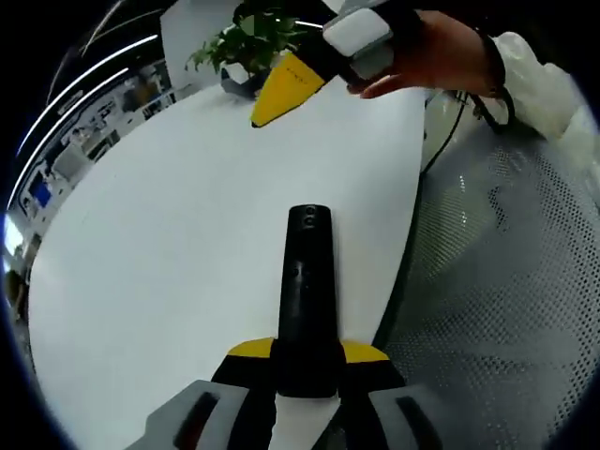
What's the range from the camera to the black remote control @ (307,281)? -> The camera is 5 in from the black remote control @ (307,281).
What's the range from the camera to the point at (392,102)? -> The camera is 17 in from the point at (392,102).
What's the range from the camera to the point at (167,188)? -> The camera is 9 in from the point at (167,188).
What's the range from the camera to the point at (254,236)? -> The camera is 7 in from the point at (254,236).
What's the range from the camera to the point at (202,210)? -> The camera is 8 in from the point at (202,210).
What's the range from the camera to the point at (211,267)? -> The camera is 6 in from the point at (211,267).
